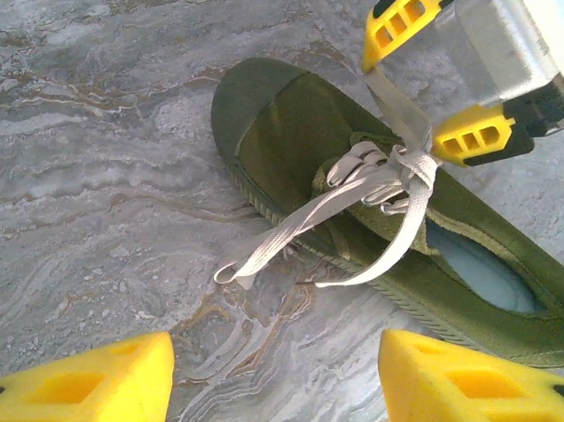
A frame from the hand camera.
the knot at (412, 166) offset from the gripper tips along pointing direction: 0.089 meters
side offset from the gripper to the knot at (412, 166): right by 0.062 meters
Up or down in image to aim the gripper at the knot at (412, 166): up
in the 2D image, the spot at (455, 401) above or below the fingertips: below
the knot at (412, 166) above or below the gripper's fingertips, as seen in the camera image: above
